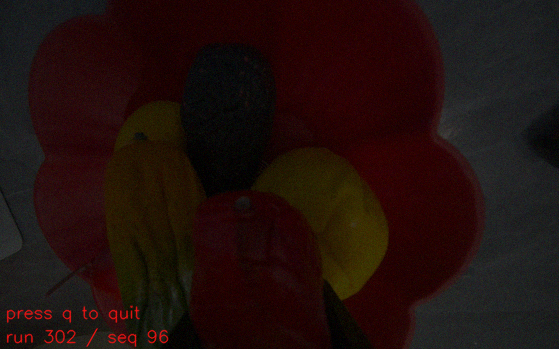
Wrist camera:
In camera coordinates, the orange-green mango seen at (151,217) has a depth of 8.4 centimetres.
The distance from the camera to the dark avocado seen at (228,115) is 9.7 centimetres.
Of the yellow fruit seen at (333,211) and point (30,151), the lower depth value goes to the yellow fruit seen at (333,211).
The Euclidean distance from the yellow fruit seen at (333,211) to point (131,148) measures 8.8 centimetres.
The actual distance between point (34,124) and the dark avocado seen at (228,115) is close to 11.8 centimetres.
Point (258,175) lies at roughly 13.3 centimetres from the camera.
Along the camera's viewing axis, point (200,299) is 6.0 centimetres out.
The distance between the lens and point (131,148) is 8.4 centimetres.
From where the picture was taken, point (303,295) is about 6.2 centimetres away.
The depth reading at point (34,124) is 11.3 centimetres.
